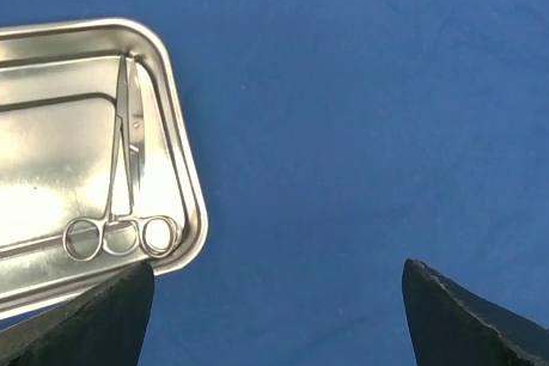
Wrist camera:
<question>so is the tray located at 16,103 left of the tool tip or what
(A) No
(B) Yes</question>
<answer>B</answer>
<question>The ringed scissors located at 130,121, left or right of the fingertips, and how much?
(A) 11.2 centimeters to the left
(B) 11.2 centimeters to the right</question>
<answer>A</answer>
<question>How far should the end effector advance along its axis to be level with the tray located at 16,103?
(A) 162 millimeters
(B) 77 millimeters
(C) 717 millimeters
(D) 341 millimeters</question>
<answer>A</answer>
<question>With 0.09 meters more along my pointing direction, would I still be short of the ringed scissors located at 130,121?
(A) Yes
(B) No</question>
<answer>A</answer>
